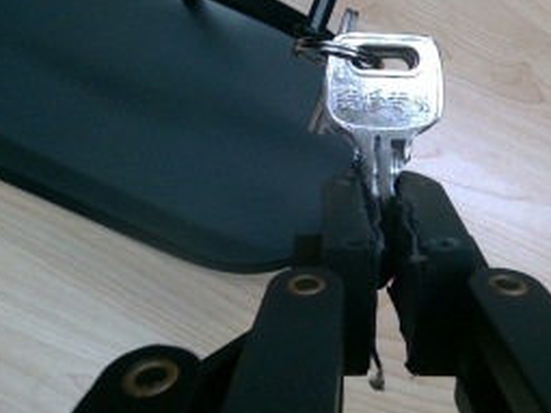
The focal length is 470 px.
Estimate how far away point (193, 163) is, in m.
0.28
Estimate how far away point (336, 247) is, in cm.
8.1
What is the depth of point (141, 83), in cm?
28.1
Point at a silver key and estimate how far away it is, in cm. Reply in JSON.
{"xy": [383, 102], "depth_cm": 11.3}
